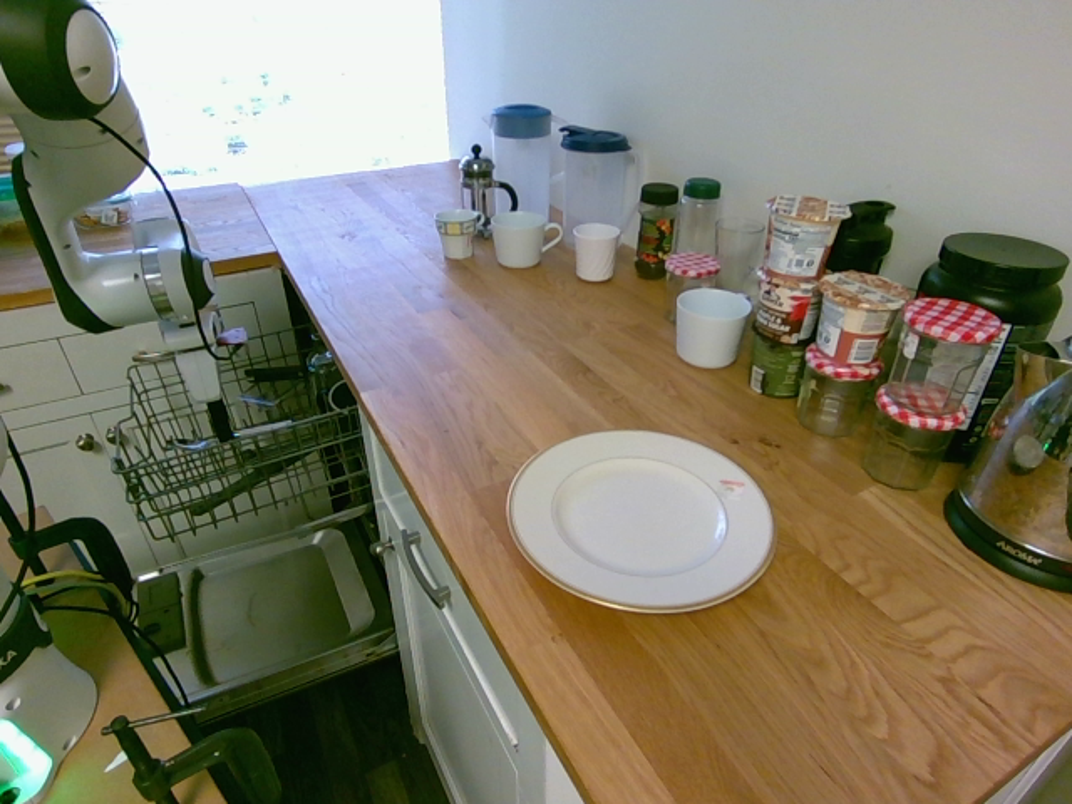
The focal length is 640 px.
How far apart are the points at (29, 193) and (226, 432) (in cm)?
45.4
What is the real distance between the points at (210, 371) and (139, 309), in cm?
12.5
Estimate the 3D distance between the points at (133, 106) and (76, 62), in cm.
18.4
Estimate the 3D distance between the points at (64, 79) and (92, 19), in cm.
5.9
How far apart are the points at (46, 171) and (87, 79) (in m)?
0.211
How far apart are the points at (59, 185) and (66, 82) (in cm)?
22.2
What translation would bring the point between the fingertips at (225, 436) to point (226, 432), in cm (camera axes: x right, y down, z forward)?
0.8, -0.6, -1.1
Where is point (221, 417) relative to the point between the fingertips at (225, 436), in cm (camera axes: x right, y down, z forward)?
0.7, -3.1, -2.6
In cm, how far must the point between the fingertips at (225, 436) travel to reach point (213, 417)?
4.5
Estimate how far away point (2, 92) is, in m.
0.496
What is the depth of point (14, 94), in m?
0.496
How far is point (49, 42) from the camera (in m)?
0.480
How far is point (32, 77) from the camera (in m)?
0.486
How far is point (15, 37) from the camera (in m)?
0.471
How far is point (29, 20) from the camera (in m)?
0.472
